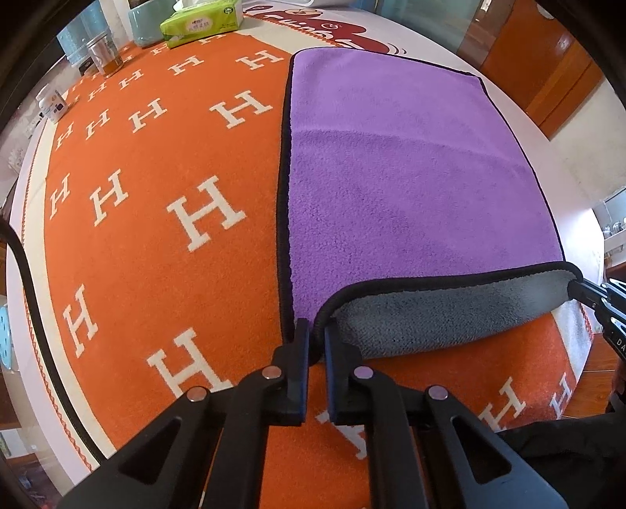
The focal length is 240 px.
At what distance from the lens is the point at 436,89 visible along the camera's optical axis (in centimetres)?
19.8

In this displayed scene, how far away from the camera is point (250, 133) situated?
17.1cm

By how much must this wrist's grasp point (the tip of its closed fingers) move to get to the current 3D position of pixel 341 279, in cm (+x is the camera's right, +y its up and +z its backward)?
(1.8, 2.7, -0.6)

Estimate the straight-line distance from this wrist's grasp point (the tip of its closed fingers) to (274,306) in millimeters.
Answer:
25

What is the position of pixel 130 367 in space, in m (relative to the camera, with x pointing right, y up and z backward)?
(-0.126, -0.071, -0.121)

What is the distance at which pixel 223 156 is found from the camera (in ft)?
0.538

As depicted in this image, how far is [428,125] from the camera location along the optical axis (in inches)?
6.95

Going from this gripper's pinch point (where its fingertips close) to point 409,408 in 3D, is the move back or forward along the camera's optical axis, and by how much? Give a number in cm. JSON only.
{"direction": "back", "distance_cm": 6.8}

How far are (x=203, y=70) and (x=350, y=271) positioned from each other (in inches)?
11.69

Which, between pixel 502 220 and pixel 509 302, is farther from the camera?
pixel 502 220

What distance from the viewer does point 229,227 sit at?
0.488 ft

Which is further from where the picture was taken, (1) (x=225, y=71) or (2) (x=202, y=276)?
(1) (x=225, y=71)

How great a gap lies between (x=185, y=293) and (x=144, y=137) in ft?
0.563

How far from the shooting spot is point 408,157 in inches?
6.42

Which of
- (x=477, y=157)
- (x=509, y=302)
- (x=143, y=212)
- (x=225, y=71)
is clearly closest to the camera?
(x=509, y=302)

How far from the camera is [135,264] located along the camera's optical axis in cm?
14.0

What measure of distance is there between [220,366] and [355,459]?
0.338 feet

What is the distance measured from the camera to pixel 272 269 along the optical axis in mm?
143

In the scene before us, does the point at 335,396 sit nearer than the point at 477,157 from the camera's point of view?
Yes

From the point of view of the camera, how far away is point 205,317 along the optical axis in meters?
0.134

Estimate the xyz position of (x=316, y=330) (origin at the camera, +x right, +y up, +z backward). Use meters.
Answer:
(0.003, -0.031, -0.110)

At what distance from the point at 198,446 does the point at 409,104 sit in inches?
10.91

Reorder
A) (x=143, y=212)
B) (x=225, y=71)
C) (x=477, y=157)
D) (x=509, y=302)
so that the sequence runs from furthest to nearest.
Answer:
(x=225, y=71)
(x=477, y=157)
(x=143, y=212)
(x=509, y=302)

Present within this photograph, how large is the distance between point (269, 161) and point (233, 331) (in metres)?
0.119

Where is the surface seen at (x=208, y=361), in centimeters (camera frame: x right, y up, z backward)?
(-6.1, -5.8, -12.7)

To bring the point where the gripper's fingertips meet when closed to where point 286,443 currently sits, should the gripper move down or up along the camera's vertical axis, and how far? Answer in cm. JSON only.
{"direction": "down", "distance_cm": 7.2}

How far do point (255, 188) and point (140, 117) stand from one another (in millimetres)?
193
